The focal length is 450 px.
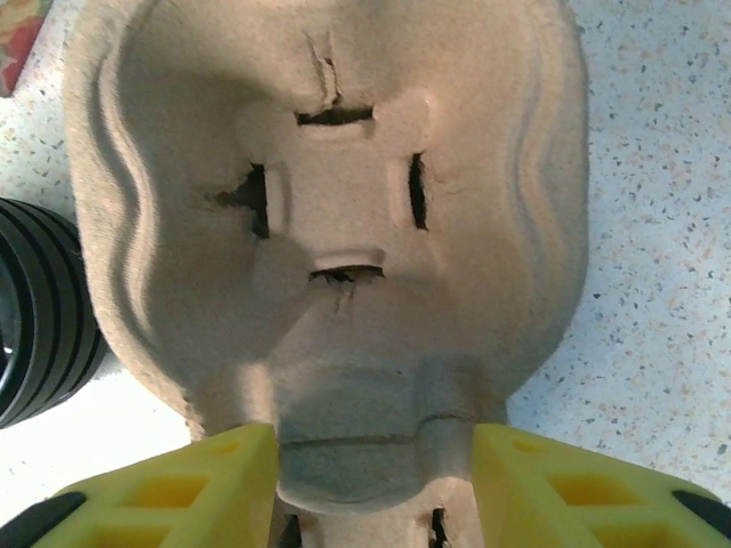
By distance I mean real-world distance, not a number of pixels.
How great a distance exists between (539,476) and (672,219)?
0.172 meters

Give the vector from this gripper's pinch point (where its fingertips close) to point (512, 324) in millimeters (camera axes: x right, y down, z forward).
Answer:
(29, -25, 2)

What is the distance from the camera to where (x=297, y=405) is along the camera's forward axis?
0.090 metres

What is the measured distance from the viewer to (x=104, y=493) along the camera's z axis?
63mm

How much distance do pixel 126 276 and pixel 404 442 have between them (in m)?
0.066

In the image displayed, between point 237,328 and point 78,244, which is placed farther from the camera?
point 78,244

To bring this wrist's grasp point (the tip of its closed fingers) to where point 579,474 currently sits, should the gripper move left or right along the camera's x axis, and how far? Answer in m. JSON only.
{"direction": "right", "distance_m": 0.032}

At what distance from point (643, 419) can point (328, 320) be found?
174 millimetres

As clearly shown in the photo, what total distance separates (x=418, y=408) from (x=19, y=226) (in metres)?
0.147

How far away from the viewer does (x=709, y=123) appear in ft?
0.615

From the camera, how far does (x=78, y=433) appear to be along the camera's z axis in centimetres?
20.5

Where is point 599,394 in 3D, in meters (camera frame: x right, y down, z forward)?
(0.104, 0.052, 0.199)

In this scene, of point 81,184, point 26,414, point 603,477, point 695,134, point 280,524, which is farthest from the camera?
point 695,134

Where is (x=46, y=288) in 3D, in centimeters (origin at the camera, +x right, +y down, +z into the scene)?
(-10.7, 0.3, 14.7)

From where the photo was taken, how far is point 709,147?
18.8 cm

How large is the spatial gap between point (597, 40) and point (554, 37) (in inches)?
5.08

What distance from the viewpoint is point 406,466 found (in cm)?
9.1

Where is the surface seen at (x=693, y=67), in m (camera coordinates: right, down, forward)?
(0.137, -0.088, 0.185)

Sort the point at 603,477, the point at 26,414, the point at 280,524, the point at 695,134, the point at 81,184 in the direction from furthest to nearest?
the point at 695,134
the point at 26,414
the point at 280,524
the point at 81,184
the point at 603,477

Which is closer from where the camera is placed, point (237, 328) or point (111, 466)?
point (237, 328)

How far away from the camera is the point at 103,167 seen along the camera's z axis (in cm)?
8.9

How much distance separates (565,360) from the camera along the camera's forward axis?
198 mm

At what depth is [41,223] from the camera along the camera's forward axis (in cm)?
16.2

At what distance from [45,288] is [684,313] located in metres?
0.252

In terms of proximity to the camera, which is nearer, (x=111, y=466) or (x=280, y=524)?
(x=280, y=524)

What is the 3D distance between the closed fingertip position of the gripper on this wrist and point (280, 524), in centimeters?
5.8

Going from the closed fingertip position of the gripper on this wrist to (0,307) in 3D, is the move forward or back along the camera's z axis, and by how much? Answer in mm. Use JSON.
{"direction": "forward", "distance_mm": 47}
